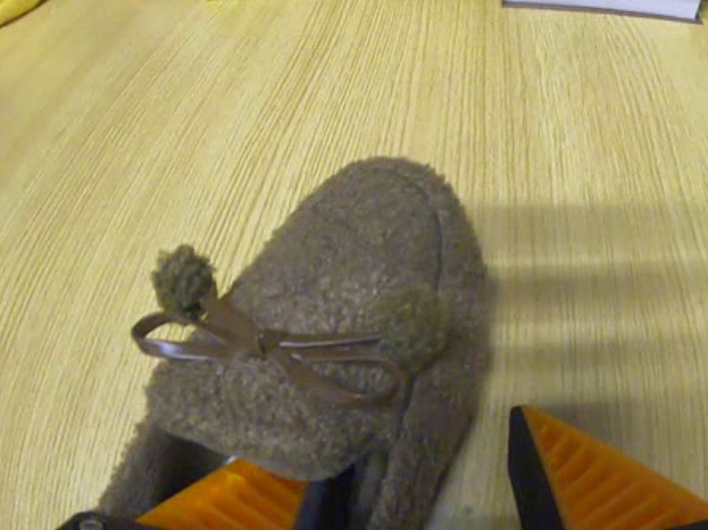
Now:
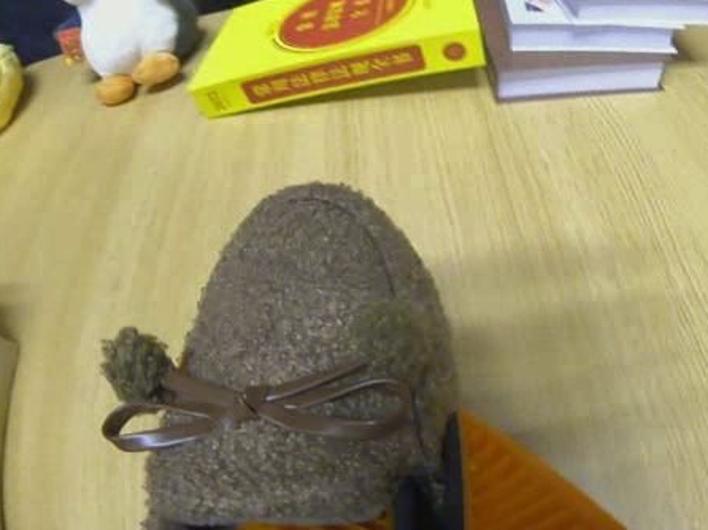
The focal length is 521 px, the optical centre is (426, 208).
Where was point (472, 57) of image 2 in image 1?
out of view
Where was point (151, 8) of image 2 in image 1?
out of view
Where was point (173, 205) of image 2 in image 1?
[138, 73]
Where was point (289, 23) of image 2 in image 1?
out of view
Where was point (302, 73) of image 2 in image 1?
out of view
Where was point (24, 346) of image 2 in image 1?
out of view
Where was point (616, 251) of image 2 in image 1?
[592, 163]
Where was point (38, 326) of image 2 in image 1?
out of view
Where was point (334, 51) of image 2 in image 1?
out of view
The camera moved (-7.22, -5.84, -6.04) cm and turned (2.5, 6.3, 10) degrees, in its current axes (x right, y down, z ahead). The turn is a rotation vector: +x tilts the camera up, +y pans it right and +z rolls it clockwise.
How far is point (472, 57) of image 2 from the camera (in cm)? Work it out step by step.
Match in image 1: out of view, so can't triangulate
Estimated depth ≈ 41.1 cm
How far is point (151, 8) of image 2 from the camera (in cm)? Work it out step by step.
Match in image 1: out of view, so can't triangulate
Estimated depth ≈ 45.9 cm
